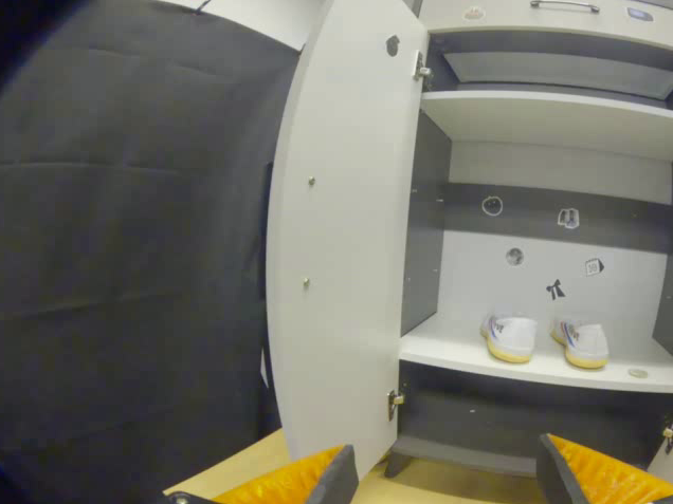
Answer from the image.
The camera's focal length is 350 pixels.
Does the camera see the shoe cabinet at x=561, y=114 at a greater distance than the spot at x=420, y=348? No
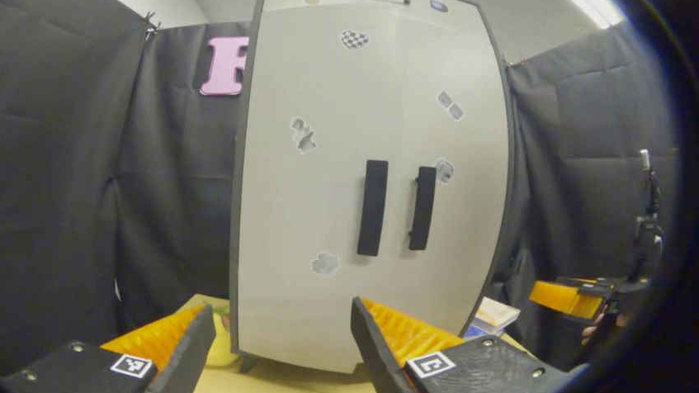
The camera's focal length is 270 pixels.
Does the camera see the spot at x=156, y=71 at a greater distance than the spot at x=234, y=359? Yes
